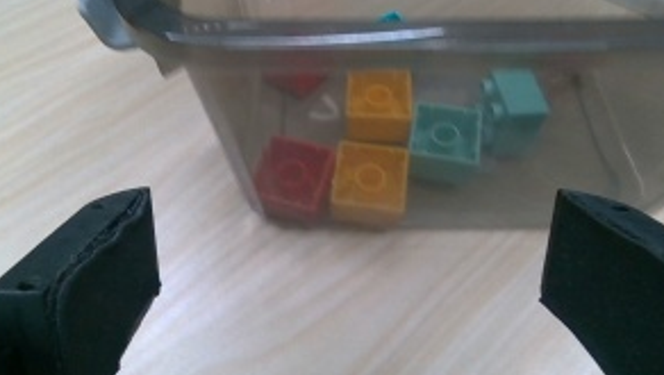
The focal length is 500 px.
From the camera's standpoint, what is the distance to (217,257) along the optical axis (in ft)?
0.752

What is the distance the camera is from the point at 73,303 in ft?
0.210

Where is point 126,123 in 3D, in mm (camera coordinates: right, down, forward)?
(-117, -36, 275)

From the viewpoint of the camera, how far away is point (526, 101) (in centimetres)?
15.1

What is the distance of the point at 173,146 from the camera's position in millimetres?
266

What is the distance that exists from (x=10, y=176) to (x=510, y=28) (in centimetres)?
25.5

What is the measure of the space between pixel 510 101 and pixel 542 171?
0.052m

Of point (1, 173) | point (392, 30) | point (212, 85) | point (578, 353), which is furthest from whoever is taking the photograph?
point (1, 173)

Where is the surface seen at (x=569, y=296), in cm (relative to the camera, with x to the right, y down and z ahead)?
(4.2, 2.0, 9.0)

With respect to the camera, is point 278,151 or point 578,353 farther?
point 578,353

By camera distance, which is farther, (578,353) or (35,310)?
(578,353)

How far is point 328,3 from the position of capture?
31.2cm

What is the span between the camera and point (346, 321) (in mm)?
213

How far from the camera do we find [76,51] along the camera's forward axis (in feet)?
1.014

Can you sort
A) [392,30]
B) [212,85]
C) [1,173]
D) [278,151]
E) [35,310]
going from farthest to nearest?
1. [1,173]
2. [278,151]
3. [212,85]
4. [392,30]
5. [35,310]

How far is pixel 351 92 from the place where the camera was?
0.476ft

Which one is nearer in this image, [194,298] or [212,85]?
[212,85]

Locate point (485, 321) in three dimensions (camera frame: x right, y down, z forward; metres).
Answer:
(0.065, 0.058, 0.214)

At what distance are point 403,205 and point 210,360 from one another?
0.105 meters

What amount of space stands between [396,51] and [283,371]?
0.459ft

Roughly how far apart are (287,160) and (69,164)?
14.6 centimetres

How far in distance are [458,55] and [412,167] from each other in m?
0.068

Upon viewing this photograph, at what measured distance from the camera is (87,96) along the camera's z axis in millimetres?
287
